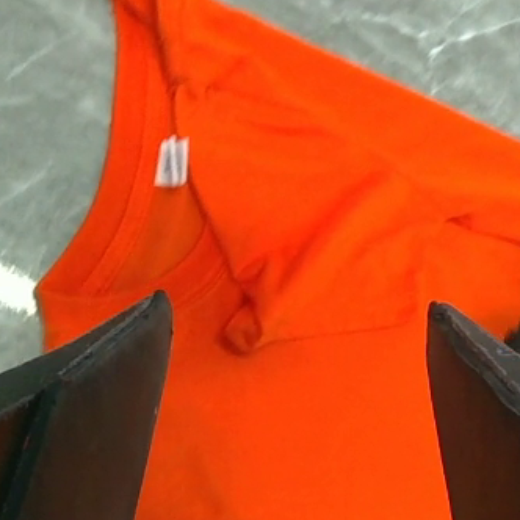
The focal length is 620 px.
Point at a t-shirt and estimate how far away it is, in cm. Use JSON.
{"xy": [321, 201], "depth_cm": 38.7}
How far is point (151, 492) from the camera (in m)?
0.31
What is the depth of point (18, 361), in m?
0.29
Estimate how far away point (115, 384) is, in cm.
11.1
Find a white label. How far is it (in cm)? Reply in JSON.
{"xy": [173, 158], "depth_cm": 33.5}
